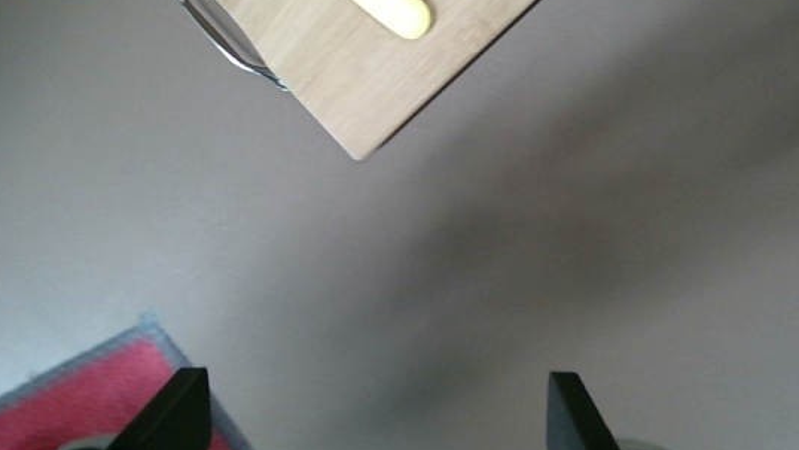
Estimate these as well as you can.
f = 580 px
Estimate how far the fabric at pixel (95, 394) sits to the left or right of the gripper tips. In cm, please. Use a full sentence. Measured left/right from the fingertips, the fabric at pixel (95, 394) sits 8.6 centimetres to the left.
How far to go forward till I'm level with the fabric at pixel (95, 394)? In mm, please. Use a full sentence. The forward offset of the fabric at pixel (95, 394) from the gripper's fingertips along the approach axis is 6 millimetres.
